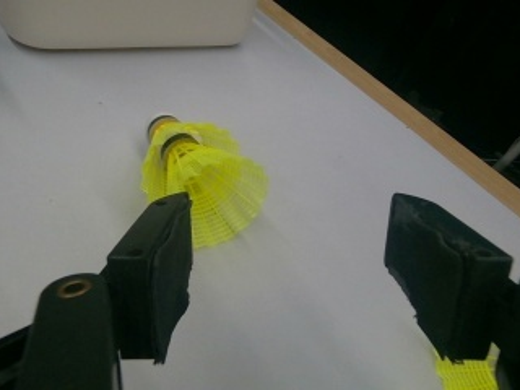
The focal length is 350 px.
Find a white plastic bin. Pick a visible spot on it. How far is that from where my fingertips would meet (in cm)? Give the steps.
Where the fingertips would meet: at (287, 215), depth: about 11.2 cm
White plastic bin: at (46, 23), depth: about 28.4 cm
Forward = object depth - fingertip depth = 28.4 - 11.2 = 17.2 cm
Right of the fingertips: about -18.2 cm
Down from the fingertips: about -14.5 cm
Total distance = sqrt(forward^2 + right^2 + down^2) = sqrt(17.2^2 + (-18.2)^2 + (-14.5)^2) = 28.9 cm
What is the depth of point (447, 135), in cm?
45.1
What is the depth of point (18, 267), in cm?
18.0
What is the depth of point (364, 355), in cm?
20.2
